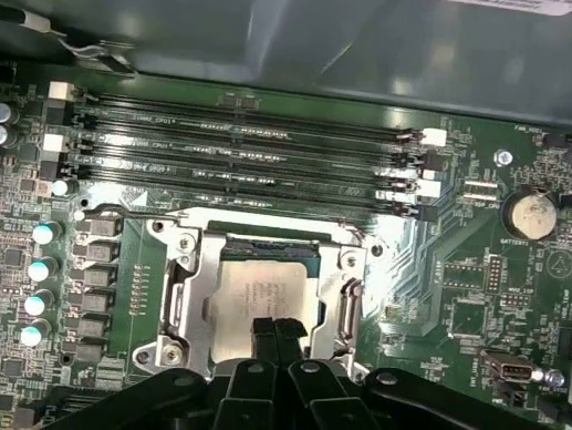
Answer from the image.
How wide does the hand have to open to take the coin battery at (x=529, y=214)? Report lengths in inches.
0.9 in.
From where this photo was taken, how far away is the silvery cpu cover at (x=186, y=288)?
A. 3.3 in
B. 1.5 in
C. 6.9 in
C
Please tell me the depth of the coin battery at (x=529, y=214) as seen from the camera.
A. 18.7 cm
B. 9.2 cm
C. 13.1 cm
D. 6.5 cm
A
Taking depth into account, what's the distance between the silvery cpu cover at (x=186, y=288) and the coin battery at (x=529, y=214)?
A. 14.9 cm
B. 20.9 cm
A
